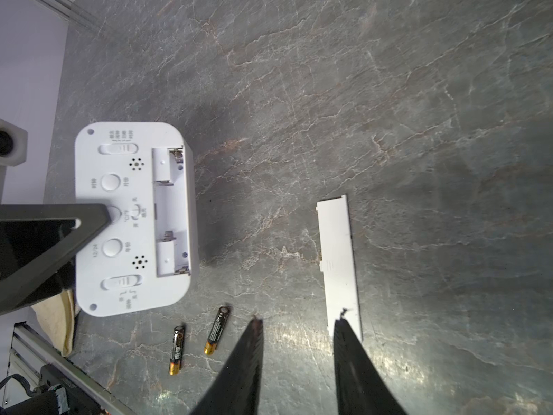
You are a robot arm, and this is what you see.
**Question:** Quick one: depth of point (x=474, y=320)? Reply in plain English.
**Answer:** From the lens, point (x=474, y=320) is about 0.129 m away.

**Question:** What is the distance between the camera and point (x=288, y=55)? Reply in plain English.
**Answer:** From where the picture was taken, point (x=288, y=55) is about 0.222 m away.

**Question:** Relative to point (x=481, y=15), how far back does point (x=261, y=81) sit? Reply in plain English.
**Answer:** Depth-wise, point (x=261, y=81) exceeds point (x=481, y=15) by 0.100 m.

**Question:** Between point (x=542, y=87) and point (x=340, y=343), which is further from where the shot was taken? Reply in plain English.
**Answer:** Of point (x=340, y=343) and point (x=542, y=87), the one with the larger depth is point (x=542, y=87).

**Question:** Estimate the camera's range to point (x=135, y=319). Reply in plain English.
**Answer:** The distance between the lens and point (x=135, y=319) is 0.321 m.

